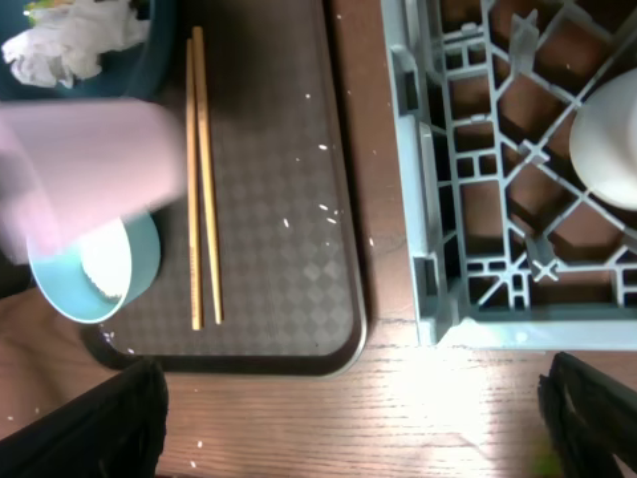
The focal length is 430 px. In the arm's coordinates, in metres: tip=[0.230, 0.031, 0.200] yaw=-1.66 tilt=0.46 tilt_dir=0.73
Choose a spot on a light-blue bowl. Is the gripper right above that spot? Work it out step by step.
Light-blue bowl: at (73, 294)
Where the gripper would land: (435, 279)
Offset right in the picture ~ -0.334 m
Offset up in the picture ~ -0.054 m
Picture right, in the arm's axes = (cos(yaw), sin(yaw)) = (cos(-1.66), sin(-1.66)) = (-0.089, -0.996)
Picture up, in the arm's axes = (-sin(yaw), cos(yaw)) = (0.996, -0.089)
Move = offset right * picture right + offset up * picture up = -0.334 * (-0.089, -0.996) + (-0.054) * (0.996, -0.089) = (-0.024, 0.337) m
New position = tip + move = (0.230, 0.031) + (-0.024, 0.337) = (0.206, 0.368) m
Distance to move = sqrt((-0.024)**2 + 0.337**2) = 0.338 m
Lined up (within 0.02 m)? 0.338 >= 0.02, so no
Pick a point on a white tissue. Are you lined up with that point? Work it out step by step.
White tissue: at (84, 28)
Where the gripper would land: (435, 279)
Offset right in the picture ~ -0.285 m
Offset up in the picture ~ 0.165 m
Picture right, in the arm's axes = (cos(yaw), sin(yaw)) = (cos(-1.66), sin(-1.66)) = (-0.089, -0.996)
Picture up, in the arm's axes = (-sin(yaw), cos(yaw)) = (0.996, -0.089)
Move = offset right * picture right + offset up * picture up = -0.285 * (-0.089, -0.996) + 0.165 * (0.996, -0.089) = (0.190, 0.269) m
New position = tip + move = (0.230, 0.031) + (0.190, 0.269) = (0.420, 0.300) m
Distance to move = sqrt(0.190**2 + 0.269**2) = 0.329 m
Lined up (within 0.02 m)? 0.329 >= 0.02, so no
